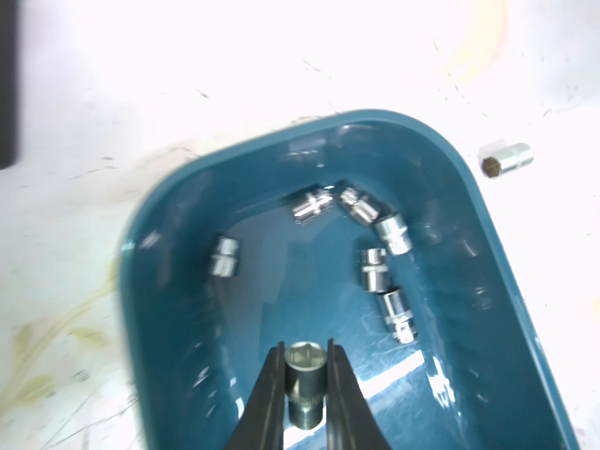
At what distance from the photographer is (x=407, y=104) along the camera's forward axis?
186 mm

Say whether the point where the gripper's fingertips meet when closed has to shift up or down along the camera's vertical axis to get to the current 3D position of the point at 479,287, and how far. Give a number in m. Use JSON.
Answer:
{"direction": "up", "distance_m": 0.020}

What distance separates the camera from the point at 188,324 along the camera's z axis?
0.144 metres

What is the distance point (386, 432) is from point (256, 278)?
0.123 metres

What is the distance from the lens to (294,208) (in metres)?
0.162

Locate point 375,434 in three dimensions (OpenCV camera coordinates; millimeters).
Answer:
(18, 46, 59)

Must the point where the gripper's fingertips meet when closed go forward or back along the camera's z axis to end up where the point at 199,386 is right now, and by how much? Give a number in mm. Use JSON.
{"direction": "forward", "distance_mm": 42}

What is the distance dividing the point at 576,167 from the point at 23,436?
0.413 m

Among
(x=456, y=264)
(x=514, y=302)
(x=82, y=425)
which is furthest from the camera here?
(x=82, y=425)

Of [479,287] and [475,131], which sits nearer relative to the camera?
[479,287]

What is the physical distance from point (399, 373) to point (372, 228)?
0.293ft

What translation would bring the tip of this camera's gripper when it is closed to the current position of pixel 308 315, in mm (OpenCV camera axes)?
(4, 7, 72)

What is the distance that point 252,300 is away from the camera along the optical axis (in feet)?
0.554

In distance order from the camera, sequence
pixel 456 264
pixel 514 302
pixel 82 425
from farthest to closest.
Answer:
pixel 82 425
pixel 456 264
pixel 514 302

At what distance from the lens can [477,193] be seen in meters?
0.112

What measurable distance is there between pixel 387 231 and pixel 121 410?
7.92 inches

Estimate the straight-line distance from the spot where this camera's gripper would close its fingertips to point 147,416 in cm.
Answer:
6.7

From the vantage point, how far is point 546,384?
10.3 cm

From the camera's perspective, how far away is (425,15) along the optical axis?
0.633ft

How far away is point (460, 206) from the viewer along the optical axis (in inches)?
4.69

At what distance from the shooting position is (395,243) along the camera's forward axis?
0.526 feet

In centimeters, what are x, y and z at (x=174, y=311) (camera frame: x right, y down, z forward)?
(-6.5, 4.2, 13.5)

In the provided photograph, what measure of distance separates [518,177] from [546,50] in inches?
3.96

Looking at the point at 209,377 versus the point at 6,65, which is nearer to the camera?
the point at 209,377

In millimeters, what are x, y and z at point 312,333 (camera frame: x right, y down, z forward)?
(9, 67, 168)

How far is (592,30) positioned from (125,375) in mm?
418
